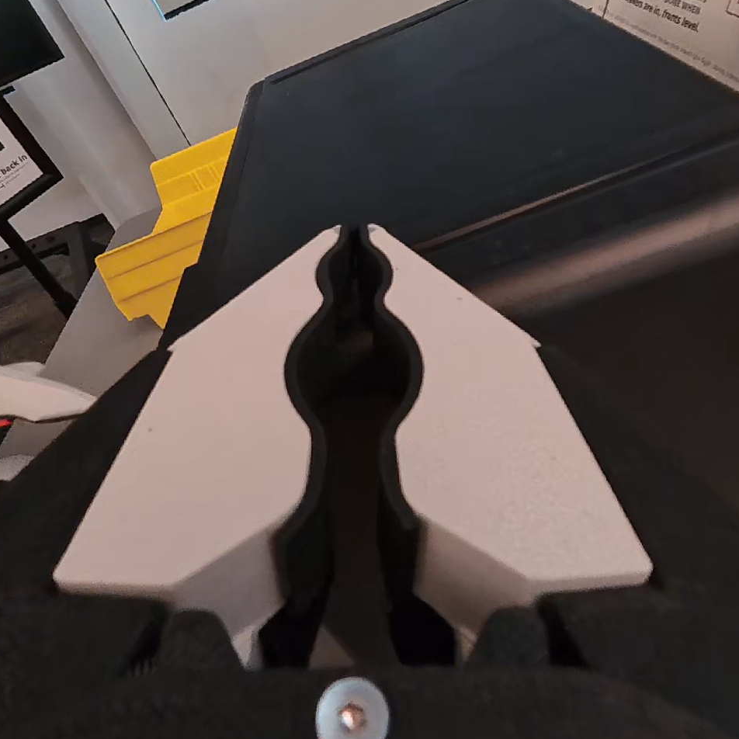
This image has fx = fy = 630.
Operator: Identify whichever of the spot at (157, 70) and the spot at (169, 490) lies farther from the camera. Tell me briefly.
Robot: My answer is the spot at (157, 70).
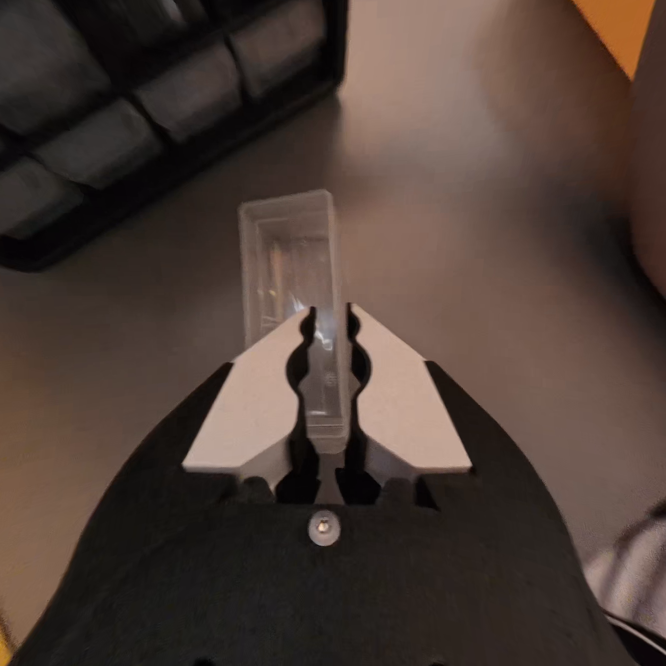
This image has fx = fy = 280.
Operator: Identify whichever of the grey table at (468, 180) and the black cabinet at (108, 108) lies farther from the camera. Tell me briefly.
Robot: My answer is the grey table.
